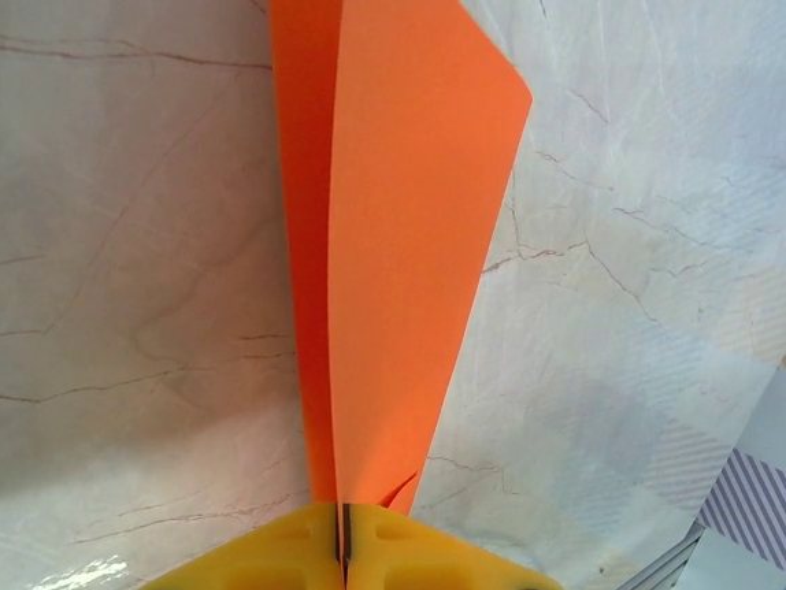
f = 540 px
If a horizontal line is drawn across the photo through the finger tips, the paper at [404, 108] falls above it.
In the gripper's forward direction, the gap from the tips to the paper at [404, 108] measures 5 cm.
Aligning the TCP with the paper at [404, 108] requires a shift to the right.
